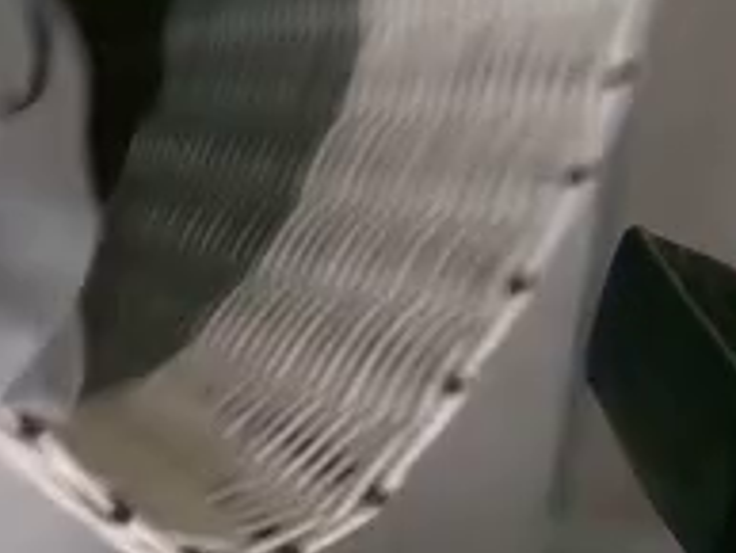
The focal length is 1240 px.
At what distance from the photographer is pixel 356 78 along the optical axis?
54.2 cm

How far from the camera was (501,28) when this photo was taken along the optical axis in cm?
48.7

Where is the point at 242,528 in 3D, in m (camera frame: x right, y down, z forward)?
(-0.042, 0.084, 0.411)

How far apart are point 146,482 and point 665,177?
2.478 feet

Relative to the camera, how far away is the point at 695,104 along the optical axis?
1093 mm

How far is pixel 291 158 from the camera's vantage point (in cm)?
55.4

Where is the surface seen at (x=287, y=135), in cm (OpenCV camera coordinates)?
(-3.8, -6.3, 56.4)

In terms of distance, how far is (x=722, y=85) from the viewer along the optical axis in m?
1.083

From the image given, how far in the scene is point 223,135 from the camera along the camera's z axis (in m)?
0.599

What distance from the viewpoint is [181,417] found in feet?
1.575

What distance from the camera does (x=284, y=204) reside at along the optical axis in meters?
0.544

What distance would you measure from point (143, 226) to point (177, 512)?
23.1 centimetres

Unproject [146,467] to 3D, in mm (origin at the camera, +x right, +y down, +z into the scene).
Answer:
(-80, 69, 442)

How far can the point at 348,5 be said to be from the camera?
21.77 inches
